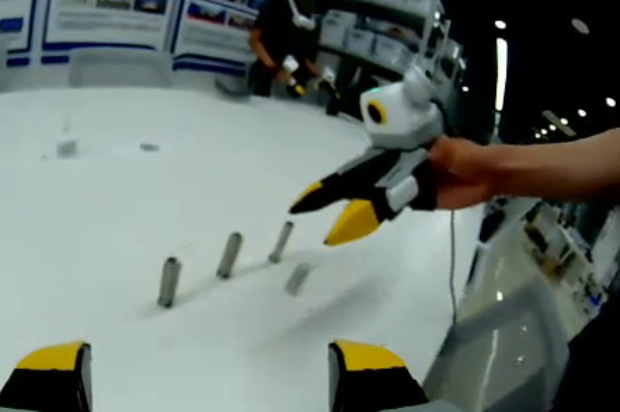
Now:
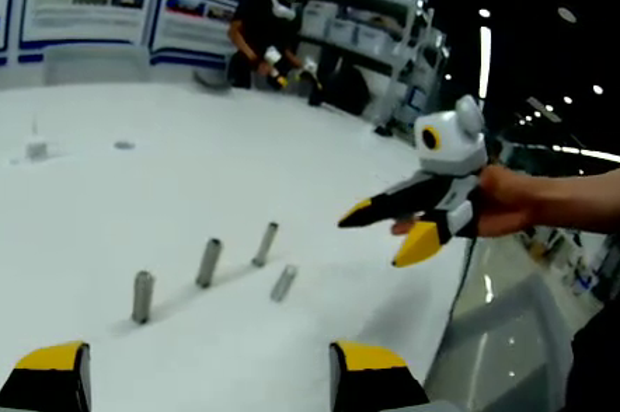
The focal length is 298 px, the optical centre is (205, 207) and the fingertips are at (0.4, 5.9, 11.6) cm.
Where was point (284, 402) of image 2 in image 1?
[294, 399]
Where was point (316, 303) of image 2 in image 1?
[329, 299]
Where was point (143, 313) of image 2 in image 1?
[169, 297]
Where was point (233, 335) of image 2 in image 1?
[250, 323]
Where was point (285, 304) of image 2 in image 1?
[299, 299]
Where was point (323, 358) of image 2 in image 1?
[325, 356]
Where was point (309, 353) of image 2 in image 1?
[320, 345]
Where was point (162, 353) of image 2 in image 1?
[180, 342]
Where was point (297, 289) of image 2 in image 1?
[310, 285]
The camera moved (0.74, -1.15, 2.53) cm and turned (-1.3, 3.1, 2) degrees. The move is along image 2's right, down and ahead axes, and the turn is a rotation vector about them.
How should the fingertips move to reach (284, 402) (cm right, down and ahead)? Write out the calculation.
In image 1: (294, 399)
Lens distortion: too large to triangulate
Depth ≈ 20.0 cm
Right of the camera ≈ 6.4 cm
Down from the camera ≈ 16.0 cm
Offset = (right, down, depth) − fingertips = (6.4, 16.0, 20.0) − (0.4, 5.9, 11.6) = (6.0, 10.1, 8.4) cm
Between the fingers? no
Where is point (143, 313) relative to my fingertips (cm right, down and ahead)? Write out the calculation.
In image 1: (169, 297)
Lens distortion: too large to triangulate
Depth ≈ 23.7 cm
Right of the camera ≈ -5.2 cm
Down from the camera ≈ 8.9 cm
Offset = (right, down, depth) − fingertips = (-5.2, 8.9, 23.7) − (0.4, 5.9, 11.6) = (-5.6, 3.0, 12.1) cm
Between the fingers? no
